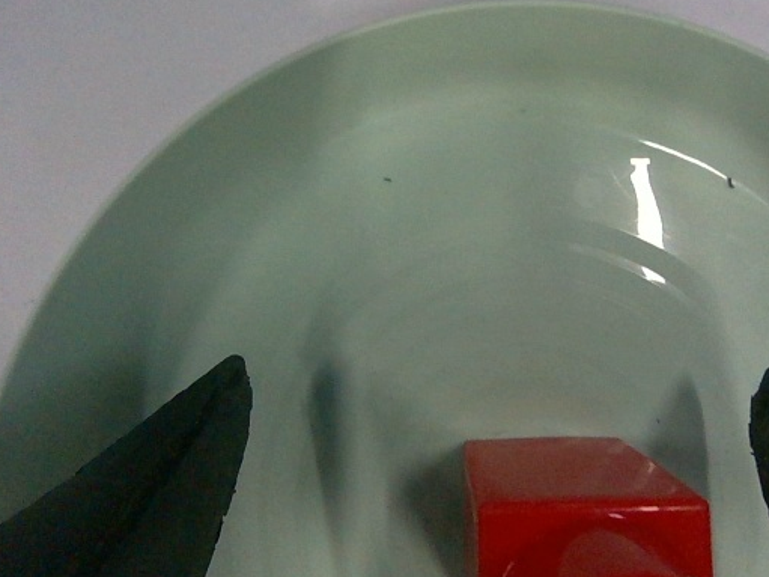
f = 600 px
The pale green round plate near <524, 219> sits 36 millimetres from the gripper's fingertips.
